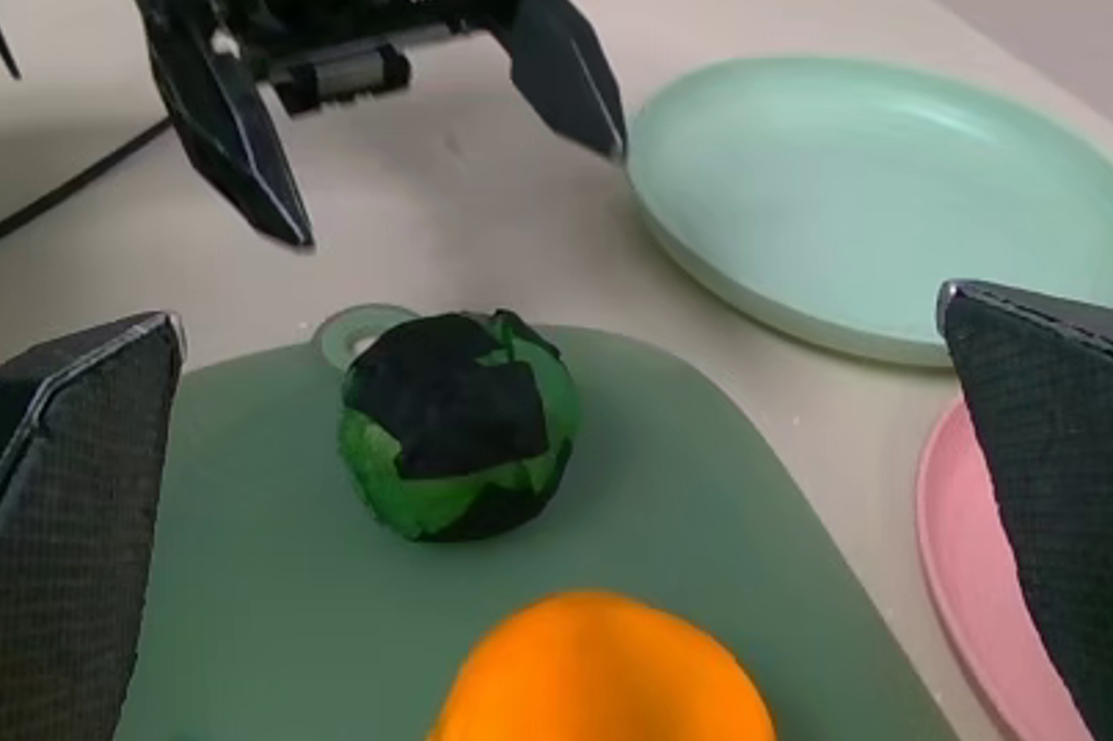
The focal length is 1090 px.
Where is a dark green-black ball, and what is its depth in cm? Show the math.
Pixel: (458, 422)
Edge pixels: (339, 433), (576, 422)
Size in pixels = sqrt((576 - 339)^2 + (433 - 422)^2) = 237 px
Real size: about 6.0 cm
Depth = focal length * real size / size in pixels = 1090 * 6.0 / 237 = 27.6 cm
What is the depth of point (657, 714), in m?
0.20
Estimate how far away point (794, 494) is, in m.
0.31
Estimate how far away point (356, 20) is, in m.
0.29
